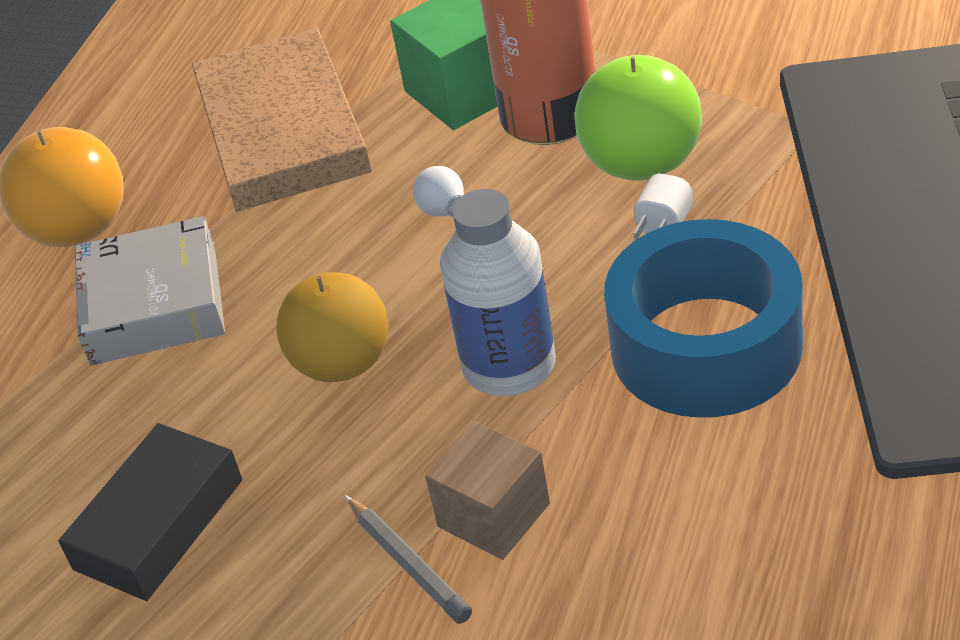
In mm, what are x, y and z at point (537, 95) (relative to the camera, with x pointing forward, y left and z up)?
(1077, -36, 141)

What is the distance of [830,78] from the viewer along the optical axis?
110.0cm

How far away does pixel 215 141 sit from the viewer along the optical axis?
1124 millimetres

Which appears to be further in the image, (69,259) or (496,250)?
(69,259)

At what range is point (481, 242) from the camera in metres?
0.894

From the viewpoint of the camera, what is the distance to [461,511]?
871mm

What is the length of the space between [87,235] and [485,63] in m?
0.278

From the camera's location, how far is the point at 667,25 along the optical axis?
1184 millimetres

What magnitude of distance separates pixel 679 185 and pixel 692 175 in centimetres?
4.8

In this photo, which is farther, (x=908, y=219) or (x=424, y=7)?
(x=424, y=7)

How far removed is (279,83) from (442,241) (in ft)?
0.617

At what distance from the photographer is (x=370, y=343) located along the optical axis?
0.955 meters

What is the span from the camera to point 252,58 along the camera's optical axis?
46.62 inches

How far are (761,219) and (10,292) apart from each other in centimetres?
47.0

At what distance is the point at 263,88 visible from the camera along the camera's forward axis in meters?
1.158

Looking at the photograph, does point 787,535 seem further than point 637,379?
No

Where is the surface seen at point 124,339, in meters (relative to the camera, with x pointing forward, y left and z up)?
(1.012, 0.210, -0.012)
